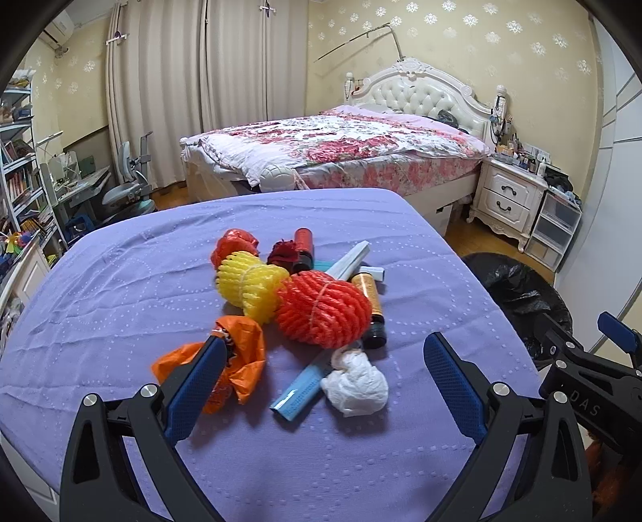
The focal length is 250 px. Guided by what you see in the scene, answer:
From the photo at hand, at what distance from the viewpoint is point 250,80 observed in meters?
2.20

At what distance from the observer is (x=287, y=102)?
2.67 metres

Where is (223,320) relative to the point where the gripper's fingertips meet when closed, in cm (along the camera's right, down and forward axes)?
(-6.9, 0.0, 2.7)

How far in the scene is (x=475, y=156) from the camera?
127.2cm

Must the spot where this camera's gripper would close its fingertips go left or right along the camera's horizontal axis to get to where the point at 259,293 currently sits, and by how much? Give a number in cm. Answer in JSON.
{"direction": "left", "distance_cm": 5.1}

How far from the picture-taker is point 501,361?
17.1 cm

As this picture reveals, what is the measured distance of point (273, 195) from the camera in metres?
0.45

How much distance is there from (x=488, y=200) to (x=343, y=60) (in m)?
2.54

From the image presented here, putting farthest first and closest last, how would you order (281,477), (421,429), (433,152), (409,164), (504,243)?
(504,243) → (433,152) → (409,164) → (421,429) → (281,477)

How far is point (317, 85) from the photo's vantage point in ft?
9.04

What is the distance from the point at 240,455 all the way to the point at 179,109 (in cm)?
301.4

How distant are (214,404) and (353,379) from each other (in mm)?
99

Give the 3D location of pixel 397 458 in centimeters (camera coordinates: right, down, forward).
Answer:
(4.9, 12.6, 12.3)

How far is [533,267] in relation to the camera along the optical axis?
1.29m

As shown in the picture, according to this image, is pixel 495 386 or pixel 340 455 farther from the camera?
pixel 340 455

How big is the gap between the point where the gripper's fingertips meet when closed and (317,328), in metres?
0.03

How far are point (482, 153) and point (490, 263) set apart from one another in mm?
1382

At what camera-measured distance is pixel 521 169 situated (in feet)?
4.16

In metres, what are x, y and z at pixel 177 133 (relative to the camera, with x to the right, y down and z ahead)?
(-1.632, -1.519, 2.067)

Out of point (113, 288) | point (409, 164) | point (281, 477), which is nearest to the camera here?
point (281, 477)

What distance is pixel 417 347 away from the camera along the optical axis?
0.19 m

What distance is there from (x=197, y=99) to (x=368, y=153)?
2.41 meters

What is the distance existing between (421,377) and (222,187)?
109.3 cm

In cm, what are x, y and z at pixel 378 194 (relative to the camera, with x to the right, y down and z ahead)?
(10.5, -14.4, 45.0)

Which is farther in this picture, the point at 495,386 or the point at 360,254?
the point at 360,254

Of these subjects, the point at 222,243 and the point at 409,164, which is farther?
the point at 409,164

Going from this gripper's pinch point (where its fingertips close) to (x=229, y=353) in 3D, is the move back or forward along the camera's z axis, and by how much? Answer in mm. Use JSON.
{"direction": "forward", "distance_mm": 21}
